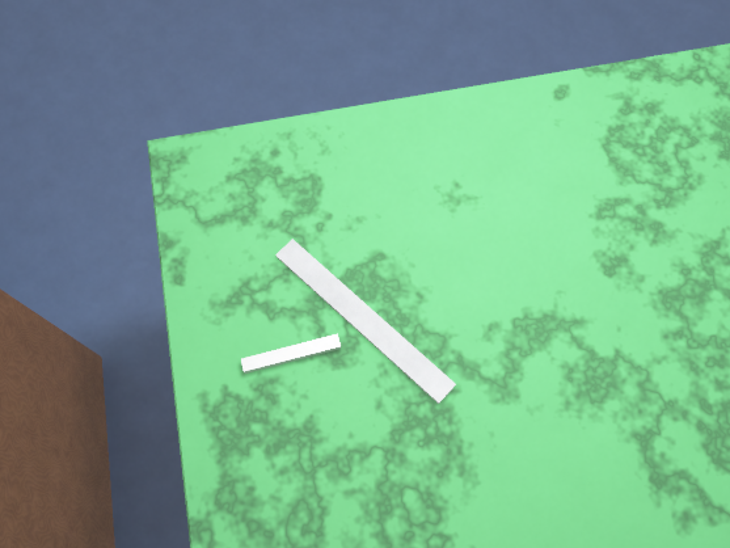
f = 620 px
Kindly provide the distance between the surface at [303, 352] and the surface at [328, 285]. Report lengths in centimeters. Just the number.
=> 7.3
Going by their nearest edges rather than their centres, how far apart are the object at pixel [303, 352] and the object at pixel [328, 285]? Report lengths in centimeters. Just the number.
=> 1.7
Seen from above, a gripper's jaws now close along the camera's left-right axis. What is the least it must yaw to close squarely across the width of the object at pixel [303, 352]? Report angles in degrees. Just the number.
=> 72
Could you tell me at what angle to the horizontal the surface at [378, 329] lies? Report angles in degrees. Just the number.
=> 0
